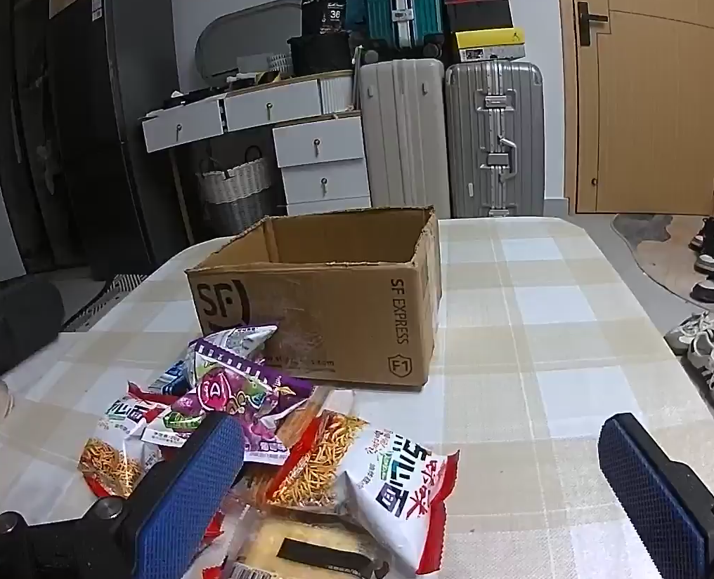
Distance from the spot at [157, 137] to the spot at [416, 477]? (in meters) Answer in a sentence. Measured point to point, the spot at [416, 477] and the spot at [157, 137] are 2.078 m apart.
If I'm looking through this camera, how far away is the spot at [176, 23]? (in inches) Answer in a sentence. The depth of the spot at [176, 23] is 82.1 in.
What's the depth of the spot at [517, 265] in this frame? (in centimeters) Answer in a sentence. Seen from the camera, the spot at [517, 265] lies at a depth of 54.0 cm.
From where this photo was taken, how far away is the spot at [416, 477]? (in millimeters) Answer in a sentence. The spot at [416, 477] appears at a camera distance of 237 mm.
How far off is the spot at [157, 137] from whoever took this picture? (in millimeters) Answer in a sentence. The estimated depth of the spot at [157, 137] from the camera is 1845 mm.
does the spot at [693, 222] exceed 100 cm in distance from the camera Yes.
